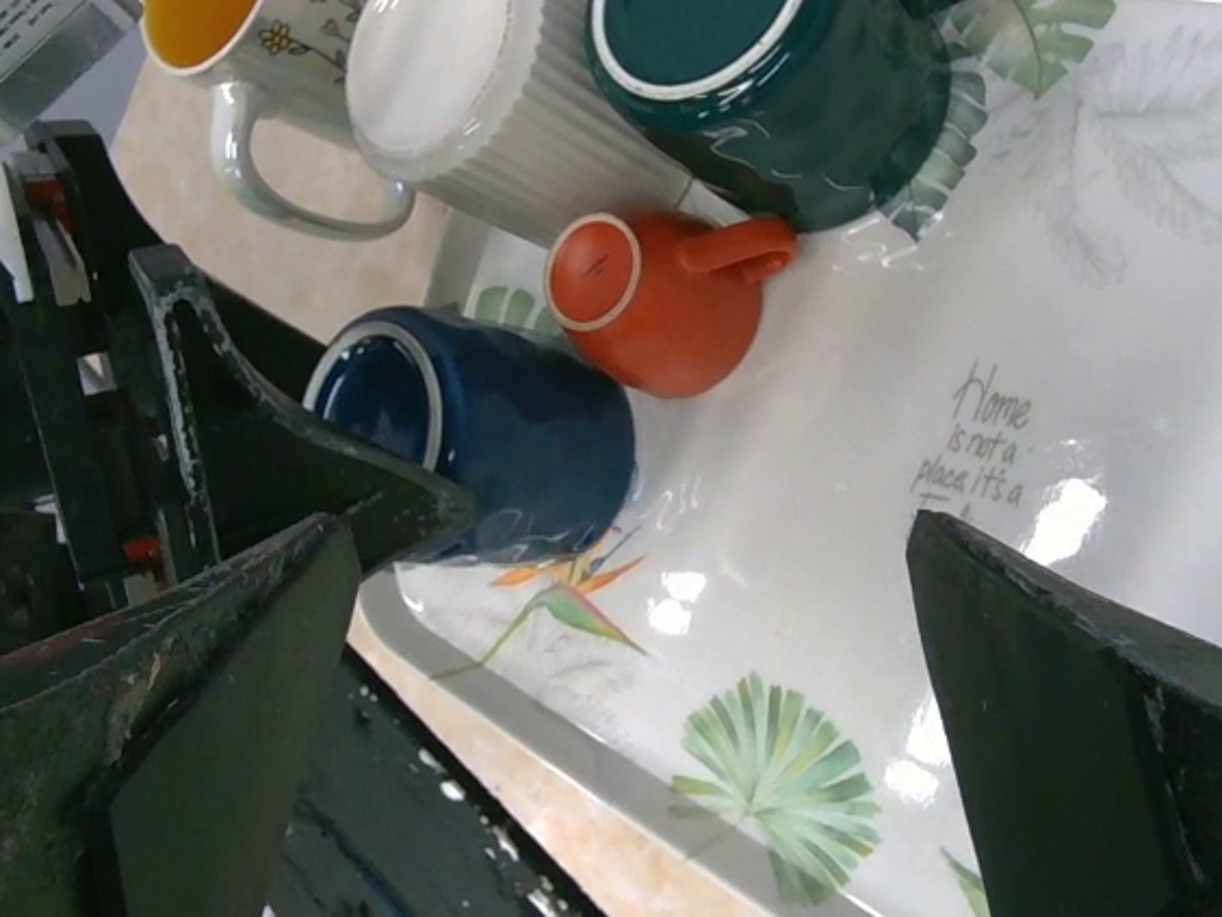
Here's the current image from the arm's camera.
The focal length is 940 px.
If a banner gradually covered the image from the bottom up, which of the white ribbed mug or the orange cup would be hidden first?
the orange cup

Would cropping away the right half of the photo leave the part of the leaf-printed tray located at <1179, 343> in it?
no

